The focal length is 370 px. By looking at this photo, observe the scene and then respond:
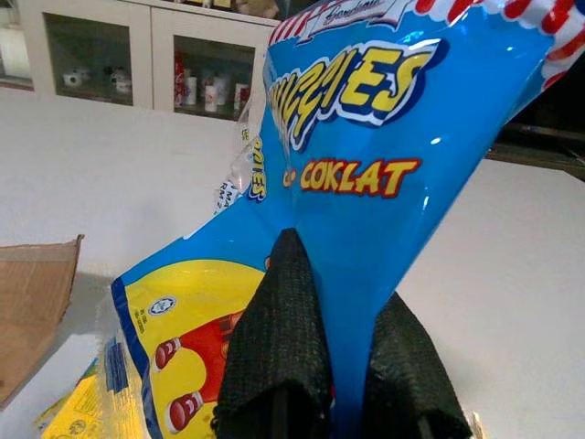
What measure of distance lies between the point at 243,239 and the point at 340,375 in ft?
0.256

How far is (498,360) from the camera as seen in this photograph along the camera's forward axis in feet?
0.862

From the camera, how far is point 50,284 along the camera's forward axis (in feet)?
0.741

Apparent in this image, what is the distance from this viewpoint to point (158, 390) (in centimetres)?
9.8

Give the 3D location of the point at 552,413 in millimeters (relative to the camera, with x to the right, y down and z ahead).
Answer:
(162, 124, 231)

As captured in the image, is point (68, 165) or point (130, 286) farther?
point (68, 165)

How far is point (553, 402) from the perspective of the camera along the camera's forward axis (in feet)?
0.783

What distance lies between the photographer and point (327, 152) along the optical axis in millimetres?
82

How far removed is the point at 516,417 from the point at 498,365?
40 millimetres

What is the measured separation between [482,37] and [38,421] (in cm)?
22.9

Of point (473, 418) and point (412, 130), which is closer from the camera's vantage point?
point (412, 130)

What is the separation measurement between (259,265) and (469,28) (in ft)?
0.285

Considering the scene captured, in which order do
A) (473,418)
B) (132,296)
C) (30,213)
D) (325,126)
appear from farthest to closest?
(30,213) → (473,418) → (132,296) → (325,126)

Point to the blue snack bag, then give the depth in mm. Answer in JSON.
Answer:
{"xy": [384, 175], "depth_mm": 67}

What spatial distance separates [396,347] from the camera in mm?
61

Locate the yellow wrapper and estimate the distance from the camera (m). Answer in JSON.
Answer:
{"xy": [74, 412], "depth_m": 0.152}

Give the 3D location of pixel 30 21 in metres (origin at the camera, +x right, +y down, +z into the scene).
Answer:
(-0.751, -0.553, 1.068)

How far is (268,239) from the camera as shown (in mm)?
129

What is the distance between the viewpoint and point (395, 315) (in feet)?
0.220
